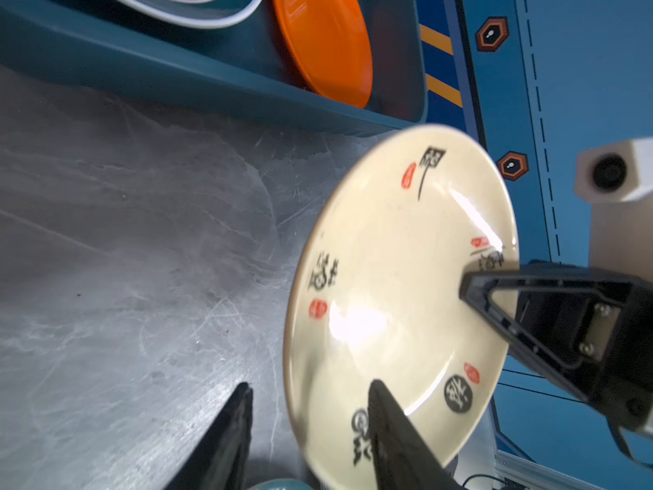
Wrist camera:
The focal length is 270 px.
Q: How far should the end effector advance along its axis to be level with the cream plate at [415, 221]? A rough figure will do. Answer in a sentence.
A: The approach depth from the fingertips to the cream plate at [415, 221] is about 60 mm.
Q: Looking at the image, is the cream plate at [415, 221] situated on the gripper's left or right? Answer in a sentence.
A: The side of the gripper that the cream plate at [415, 221] is on is the right.
Q: Find the left/right offset of the plain orange plate at [322, 26] relative to the tips of the gripper. A rough figure will do. Answer in a sentence.
A: The left-right offset of the plain orange plate at [322, 26] with respect to the end effector is 16 mm to the right.
Q: How far up or down in the gripper frame must the TCP shift to be aligned with the cream plate at [415, 221]? A rough figure will do. Answer in a sentence.
A: The up/down move of the end effector in its own frame that lines it up with the cream plate at [415, 221] is 36 mm up.
Q: How far to go forward till I'm level with the plain orange plate at [322, 26]? A rough figure will do. Answer in a sentence.
A: The plain orange plate at [322, 26] lies ahead of the gripper tips, along the gripper axis, by 276 mm.
